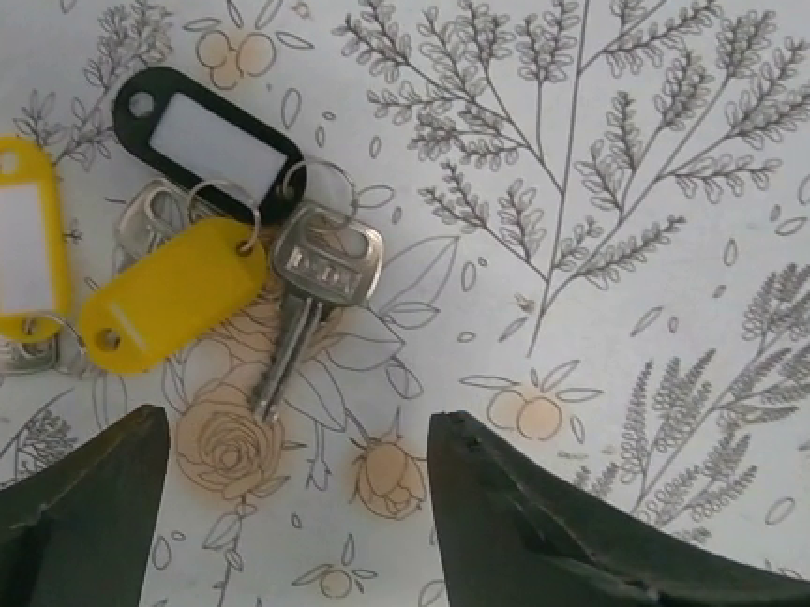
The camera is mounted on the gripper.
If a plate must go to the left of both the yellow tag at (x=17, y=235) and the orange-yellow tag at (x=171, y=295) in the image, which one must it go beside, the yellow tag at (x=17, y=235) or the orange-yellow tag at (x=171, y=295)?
The yellow tag.

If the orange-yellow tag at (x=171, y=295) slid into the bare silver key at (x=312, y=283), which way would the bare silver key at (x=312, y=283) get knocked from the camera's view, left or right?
Right.

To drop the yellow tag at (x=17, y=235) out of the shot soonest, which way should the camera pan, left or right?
Right.

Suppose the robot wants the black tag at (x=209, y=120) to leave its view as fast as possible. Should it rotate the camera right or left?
Right.

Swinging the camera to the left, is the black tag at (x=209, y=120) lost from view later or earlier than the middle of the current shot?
Later.

